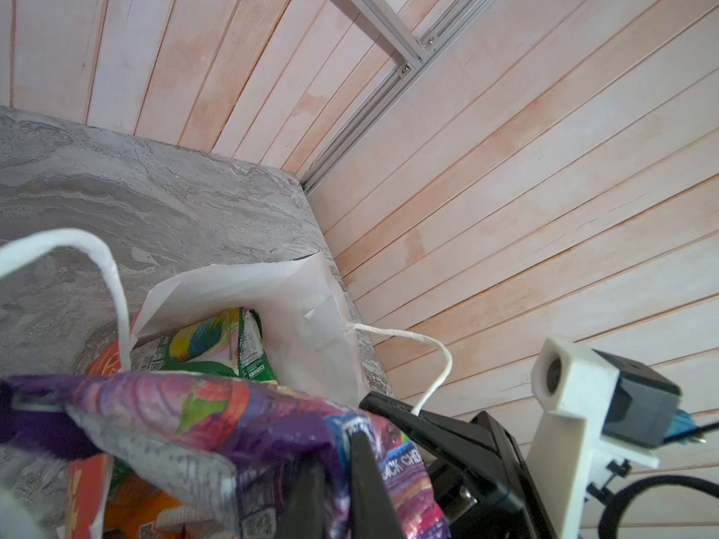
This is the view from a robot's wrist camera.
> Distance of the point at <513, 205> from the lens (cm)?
Approximately 60.0 centimetres.
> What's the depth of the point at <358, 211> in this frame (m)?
Maybe 0.779 metres.
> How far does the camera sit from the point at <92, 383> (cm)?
It's about 7.4 centimetres away.
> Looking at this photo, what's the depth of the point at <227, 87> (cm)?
About 51.1 centimetres.
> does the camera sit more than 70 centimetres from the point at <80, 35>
No
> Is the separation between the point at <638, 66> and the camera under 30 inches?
Yes
